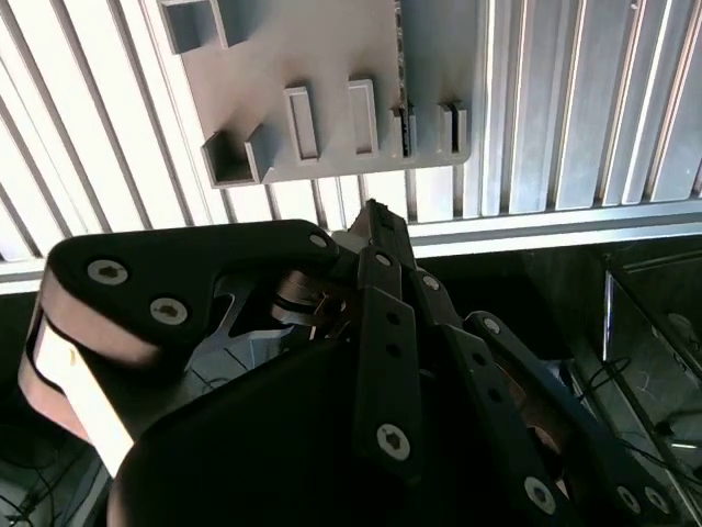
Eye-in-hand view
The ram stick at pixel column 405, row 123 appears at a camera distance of 31.0 cm.
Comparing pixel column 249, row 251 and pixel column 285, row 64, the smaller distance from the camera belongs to pixel column 249, row 251.
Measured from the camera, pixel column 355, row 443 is 6.4 cm away.
